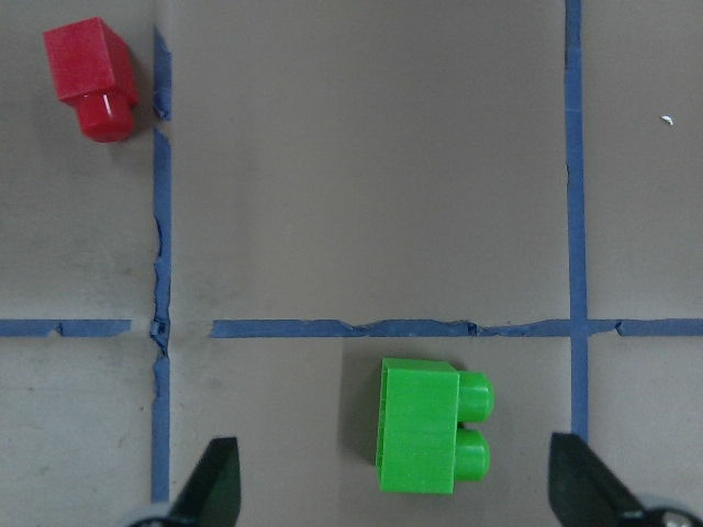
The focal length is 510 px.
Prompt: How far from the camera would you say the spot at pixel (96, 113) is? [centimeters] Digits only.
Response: 27

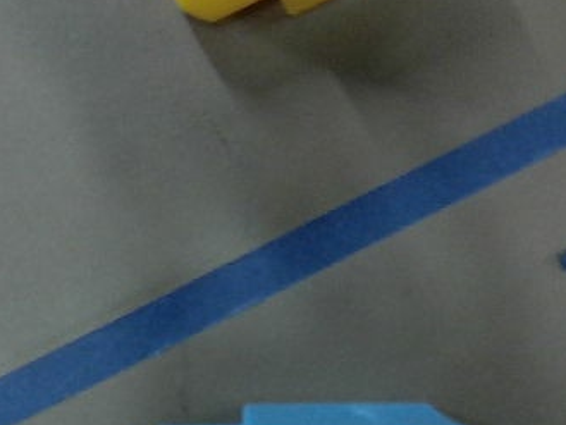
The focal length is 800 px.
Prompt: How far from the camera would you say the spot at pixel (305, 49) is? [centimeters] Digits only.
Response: 17

